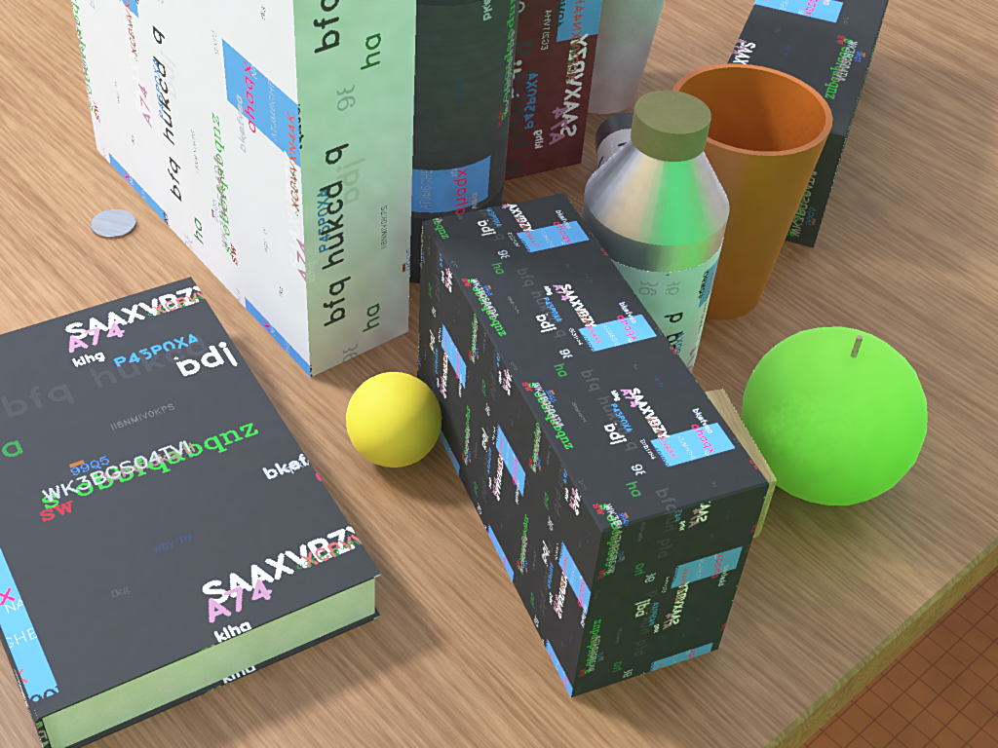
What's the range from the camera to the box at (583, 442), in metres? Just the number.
0.46
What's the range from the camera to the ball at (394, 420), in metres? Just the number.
0.55
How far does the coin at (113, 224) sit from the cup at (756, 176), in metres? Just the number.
0.32
